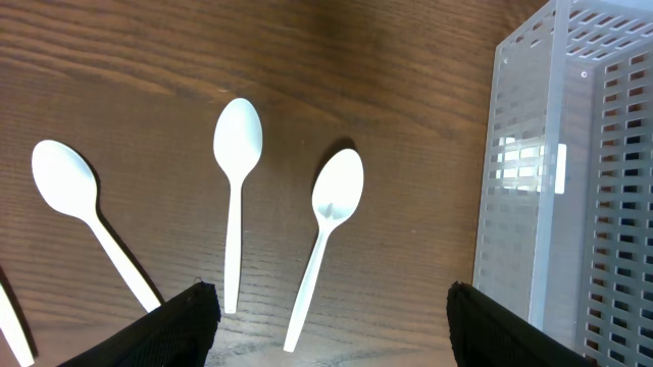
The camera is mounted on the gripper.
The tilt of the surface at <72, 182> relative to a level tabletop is 1 deg.
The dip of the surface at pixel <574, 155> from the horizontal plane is 1 deg.
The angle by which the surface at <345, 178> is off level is 5 deg.
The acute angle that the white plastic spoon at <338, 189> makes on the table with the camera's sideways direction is 67 deg.
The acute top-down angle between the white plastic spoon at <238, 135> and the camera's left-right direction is 89 deg.
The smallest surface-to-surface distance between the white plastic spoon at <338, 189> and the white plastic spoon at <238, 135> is 1.7 in.
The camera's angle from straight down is 7 deg.
